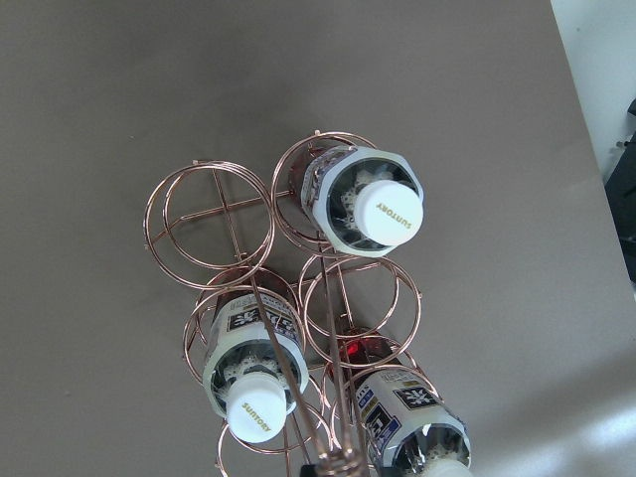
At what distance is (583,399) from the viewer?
0.491m

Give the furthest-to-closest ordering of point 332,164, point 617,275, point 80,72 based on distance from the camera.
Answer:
1. point 617,275
2. point 80,72
3. point 332,164

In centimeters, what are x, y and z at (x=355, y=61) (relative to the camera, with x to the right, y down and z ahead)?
(3.3, -16.0, 41.2)

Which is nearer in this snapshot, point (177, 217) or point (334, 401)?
point (177, 217)

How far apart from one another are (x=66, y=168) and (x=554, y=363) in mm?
512

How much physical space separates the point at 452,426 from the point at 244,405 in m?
0.139

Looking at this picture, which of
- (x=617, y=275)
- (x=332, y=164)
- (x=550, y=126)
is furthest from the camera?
(x=617, y=275)

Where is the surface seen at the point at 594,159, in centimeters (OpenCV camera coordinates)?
(26.7, -7.9, 44.5)

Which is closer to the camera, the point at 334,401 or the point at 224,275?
the point at 224,275

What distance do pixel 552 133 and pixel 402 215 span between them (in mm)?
279

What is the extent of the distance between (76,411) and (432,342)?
0.358m

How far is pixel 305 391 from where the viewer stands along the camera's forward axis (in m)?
0.461

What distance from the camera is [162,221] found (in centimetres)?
42.4

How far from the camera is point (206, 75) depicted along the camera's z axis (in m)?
0.404

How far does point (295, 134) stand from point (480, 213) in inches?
7.55

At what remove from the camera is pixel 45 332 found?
1.423ft

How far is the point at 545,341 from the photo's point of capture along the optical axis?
18.72 inches

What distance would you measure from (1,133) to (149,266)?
0.555ft

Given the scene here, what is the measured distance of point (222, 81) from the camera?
16.00 inches

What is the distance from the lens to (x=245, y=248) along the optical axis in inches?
17.11

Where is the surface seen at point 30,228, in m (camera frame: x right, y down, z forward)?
(-0.260, -0.012, 0.416)

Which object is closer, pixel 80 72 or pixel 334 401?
pixel 80 72

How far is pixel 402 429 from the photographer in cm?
29.8
